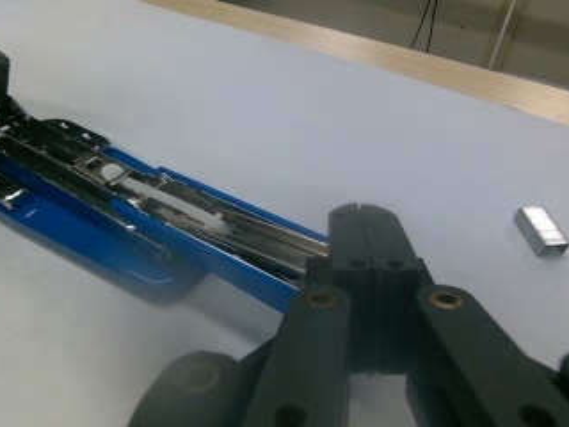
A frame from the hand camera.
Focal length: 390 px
Q: Jaw opening for the small staple block at column 546, row 239 in mm?
A: 15 mm
Q: How far does the blue stapler at column 137, row 221 lie from the point of view of this shot in mm?
A: 141 mm
Q: the depth at the small staple block at column 546, row 239 in mm?
A: 170 mm
